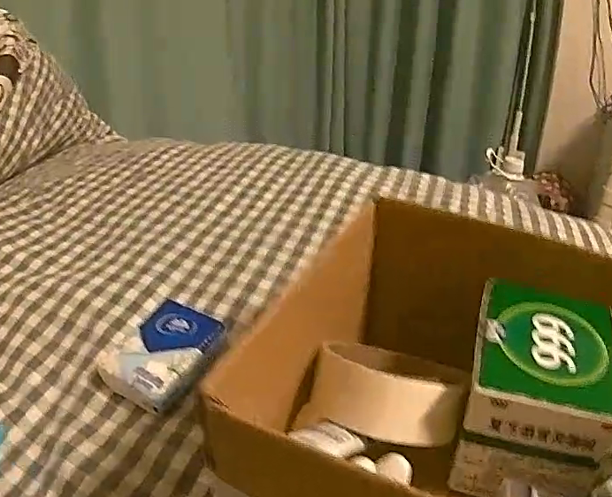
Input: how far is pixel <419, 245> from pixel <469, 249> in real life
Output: 3.0 cm
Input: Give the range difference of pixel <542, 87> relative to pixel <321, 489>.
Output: 174.2 cm
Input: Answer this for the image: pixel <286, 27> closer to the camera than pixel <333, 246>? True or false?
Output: false
